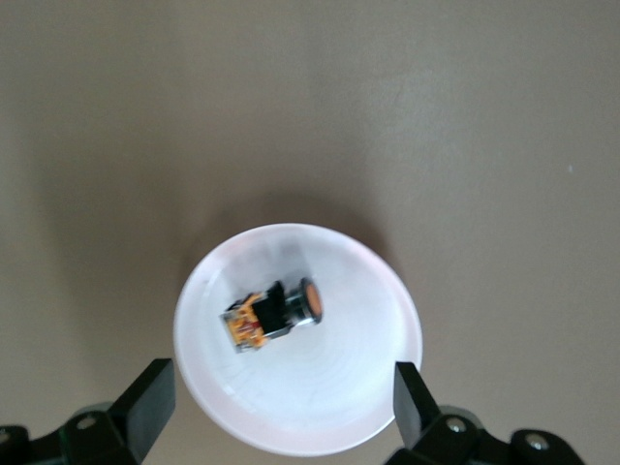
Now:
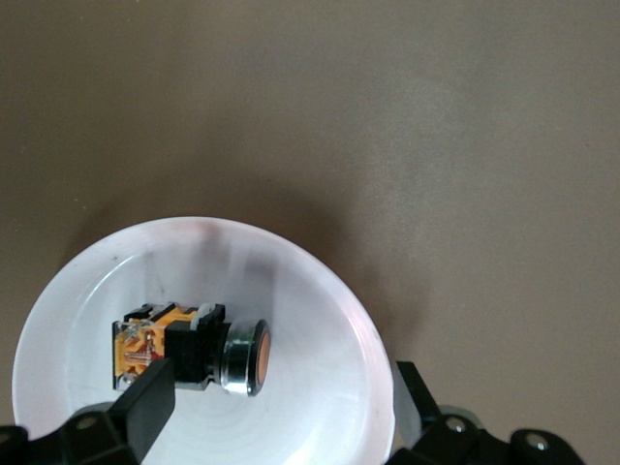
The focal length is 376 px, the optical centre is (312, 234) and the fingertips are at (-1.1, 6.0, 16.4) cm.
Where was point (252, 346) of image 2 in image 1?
[302, 293]
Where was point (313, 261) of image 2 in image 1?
[319, 229]
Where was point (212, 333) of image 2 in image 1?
[277, 296]
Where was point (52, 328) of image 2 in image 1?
[190, 337]
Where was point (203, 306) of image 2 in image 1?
[267, 284]
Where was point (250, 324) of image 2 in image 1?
[297, 283]
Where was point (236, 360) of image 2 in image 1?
[298, 307]
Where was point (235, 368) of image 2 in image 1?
[300, 311]
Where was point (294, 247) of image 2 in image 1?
[303, 226]
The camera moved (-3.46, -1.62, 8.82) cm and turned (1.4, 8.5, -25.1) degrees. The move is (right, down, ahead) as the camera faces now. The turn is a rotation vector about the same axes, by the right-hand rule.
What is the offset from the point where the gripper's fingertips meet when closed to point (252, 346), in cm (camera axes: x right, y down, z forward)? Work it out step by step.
In image 1: (302, 293)
Lens distortion: small
Corrected for the turn = (302, 293) rotated by (-1.4, -8.5, 25.1) degrees = (220, 281)
Disparity in y = 281 − 346 = -65 px
Pixels from centre = 281 − 234 = 47 px
Depth = (focal length × move down − pixels from centre × move ahead) ÷ disparity = (376 × (-1.62) − 47 × 8.82) ÷ (-65) = (-609.12 − 414.54) ÷ (-65) = -1023.66 ÷ (-65) = 15.7 cm
Right of the camera = (x − centre x) × depth ÷ focal length = (252 − 312) × 15.7 ÷ 376 = -2.5 cm
Down from the camera = (y − centre y) × depth ÷ focal length = (346 − 234) × 15.7 ÷ 376 = 4.7 cm
From the fingertips = (right, down, depth) − fingertips = (-2.5, 4.7, 15.7) − (-1.1, 6.0, 16.4) = (-1.4, -1.3, -0.7) cm
Between the fingers? maybe
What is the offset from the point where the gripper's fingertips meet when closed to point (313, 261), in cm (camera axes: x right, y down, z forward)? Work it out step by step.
In image 1: (319, 229)
Lens distortion: small
Corrected for the turn = (319, 229) rotated by (-1.4, -8.5, 25.1) degrees = (264, 229)
Disparity in x = 264 − 313 = -49 px
Pixels from centre = 264 − 312 = -48 px
Depth = (focal length × move right − pixels from centre × move ahead) ÷ disparity = (376 × (-3.46) − (-48) × 8.82) ÷ (-49) = (-1300.96 − (-423.36)) ÷ (-49) = -877.6 ÷ (-49) = 17.9 cm
Right of the camera = (x − centre x) × depth ÷ focal length = (313 − 312) × 17.9 ÷ 376 = 0.0 cm
Down from the camera = (y − centre y) × depth ÷ focal length = (261 − 234) × 17.9 ÷ 376 = 1.3 cm
From the fingertips = (right, down, depth) − fingertips = (0.0, 1.3, 17.9) − (-1.1, 6.0, 16.4) = (1.1, -4.7, 1.5) cm
Between the fingers? no
